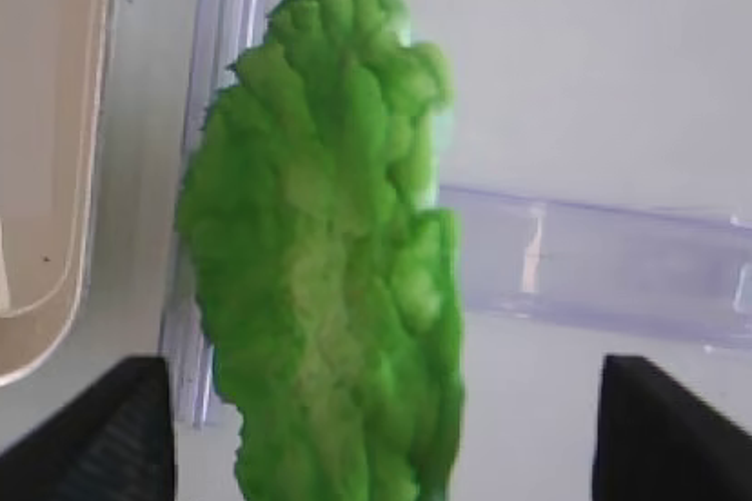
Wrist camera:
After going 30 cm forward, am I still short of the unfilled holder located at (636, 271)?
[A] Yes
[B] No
B
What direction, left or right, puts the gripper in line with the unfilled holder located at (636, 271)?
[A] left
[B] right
B
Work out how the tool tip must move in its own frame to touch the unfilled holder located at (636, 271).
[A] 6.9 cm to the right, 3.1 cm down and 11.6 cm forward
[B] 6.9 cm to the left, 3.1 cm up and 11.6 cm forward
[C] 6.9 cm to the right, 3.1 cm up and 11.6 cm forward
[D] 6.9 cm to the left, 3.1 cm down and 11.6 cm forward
A
